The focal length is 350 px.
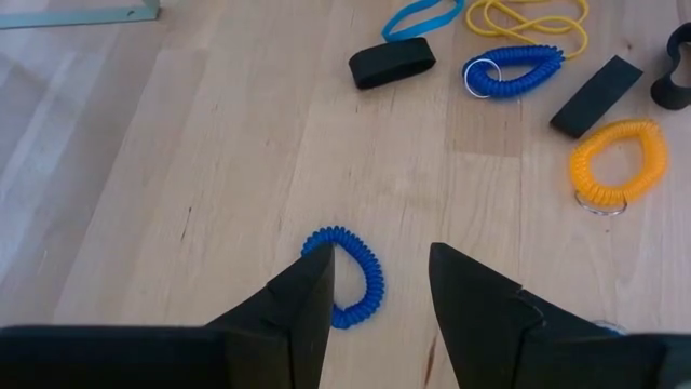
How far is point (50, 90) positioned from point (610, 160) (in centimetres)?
42.1

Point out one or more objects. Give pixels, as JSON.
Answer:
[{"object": "small blue coil ring", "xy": [354, 277]}]

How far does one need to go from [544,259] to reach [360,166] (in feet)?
0.392

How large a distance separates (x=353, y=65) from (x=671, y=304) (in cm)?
22.3

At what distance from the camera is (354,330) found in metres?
0.194

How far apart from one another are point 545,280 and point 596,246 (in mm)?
34

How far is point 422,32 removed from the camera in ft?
0.831

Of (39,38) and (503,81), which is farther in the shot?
(39,38)

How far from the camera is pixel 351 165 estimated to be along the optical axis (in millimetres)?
228

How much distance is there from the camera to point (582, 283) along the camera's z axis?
18.5cm

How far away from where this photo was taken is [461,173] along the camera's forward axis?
21.5cm

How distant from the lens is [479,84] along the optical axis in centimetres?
22.5

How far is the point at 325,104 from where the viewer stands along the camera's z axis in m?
0.246

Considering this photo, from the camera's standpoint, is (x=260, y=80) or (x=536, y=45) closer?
(x=536, y=45)

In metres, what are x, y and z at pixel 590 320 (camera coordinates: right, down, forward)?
(0.125, 0.063, 0.179)

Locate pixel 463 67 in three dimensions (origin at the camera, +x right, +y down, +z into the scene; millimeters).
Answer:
(77, -87, 232)

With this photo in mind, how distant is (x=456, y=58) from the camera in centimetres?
24.3

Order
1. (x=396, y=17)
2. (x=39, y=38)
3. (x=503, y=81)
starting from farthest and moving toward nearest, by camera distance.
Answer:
(x=39, y=38)
(x=396, y=17)
(x=503, y=81)
